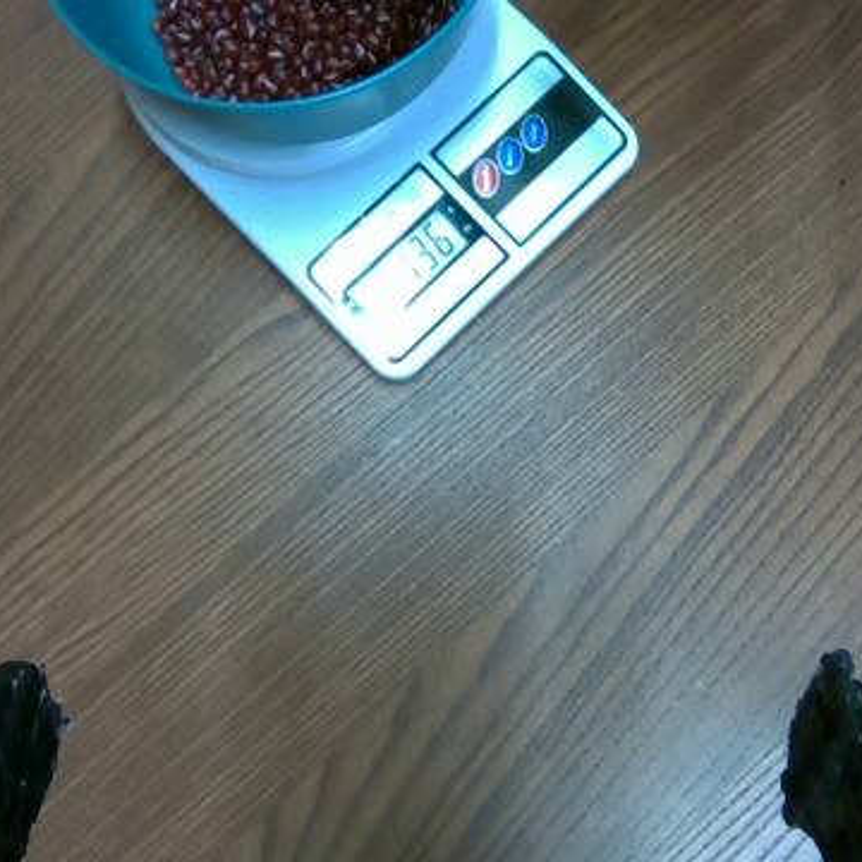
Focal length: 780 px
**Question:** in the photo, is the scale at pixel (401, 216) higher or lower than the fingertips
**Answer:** higher

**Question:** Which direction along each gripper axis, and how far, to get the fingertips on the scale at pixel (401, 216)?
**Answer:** left 14 mm, up 10 mm and forward 264 mm

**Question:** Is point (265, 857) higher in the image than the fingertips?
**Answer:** no

